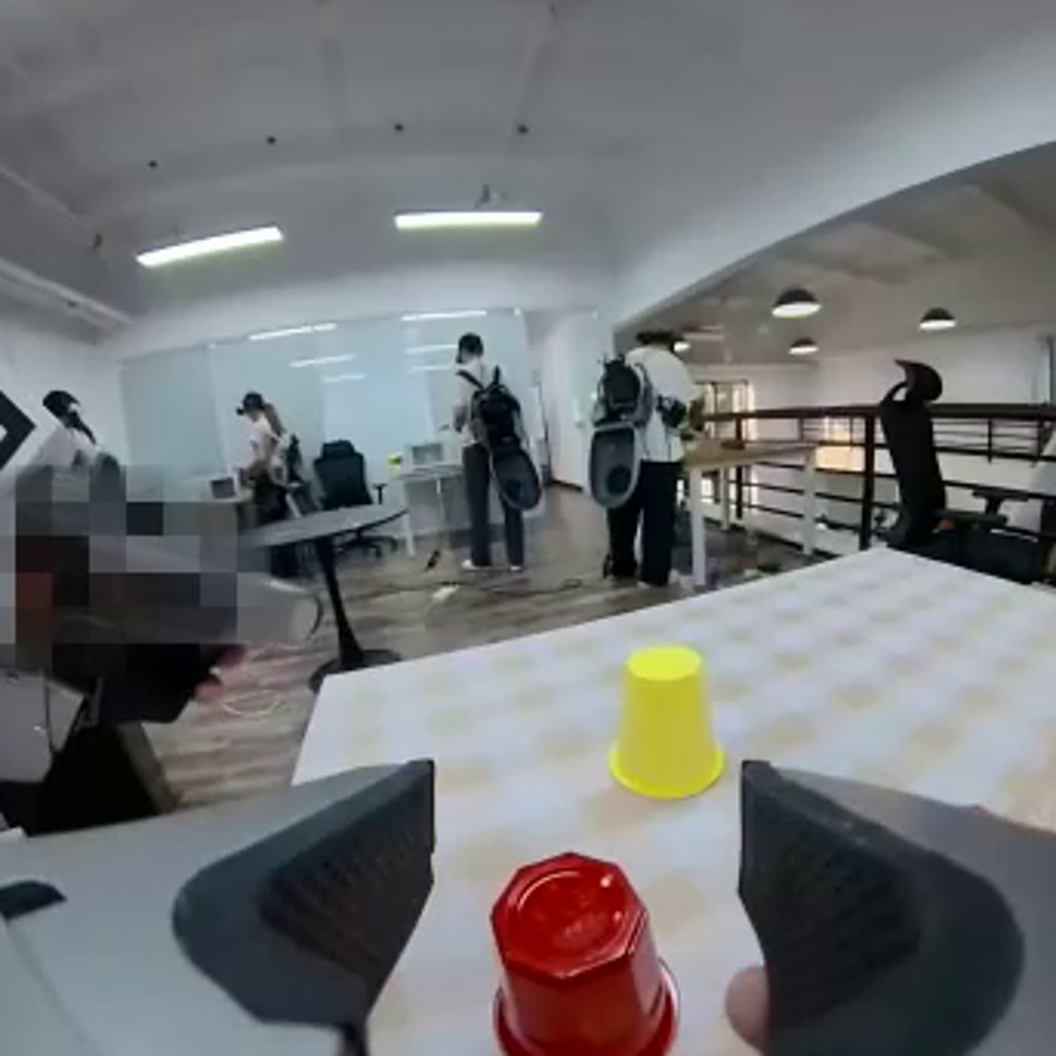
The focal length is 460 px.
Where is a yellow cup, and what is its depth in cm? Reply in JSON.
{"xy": [663, 755], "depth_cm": 25.9}
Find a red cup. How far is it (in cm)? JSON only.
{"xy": [555, 915], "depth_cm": 12.3}
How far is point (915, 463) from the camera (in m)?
1.57
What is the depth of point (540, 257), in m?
4.44
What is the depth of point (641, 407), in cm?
238.6
